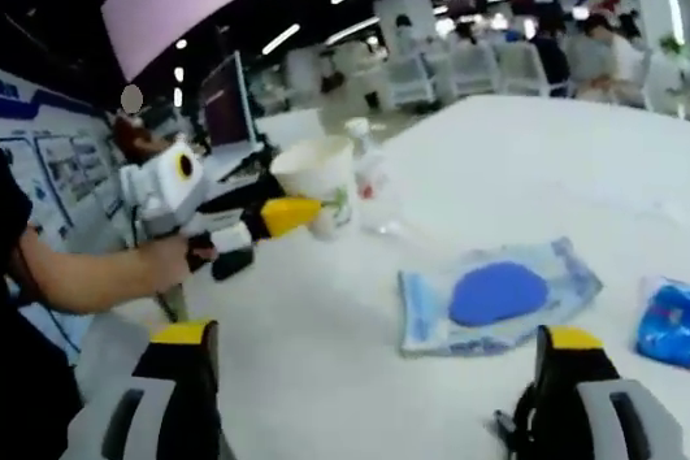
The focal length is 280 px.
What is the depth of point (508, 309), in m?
0.240
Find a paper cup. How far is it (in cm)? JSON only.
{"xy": [315, 168], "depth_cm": 21.2}
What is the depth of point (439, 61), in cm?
263.1
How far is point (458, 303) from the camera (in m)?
0.267
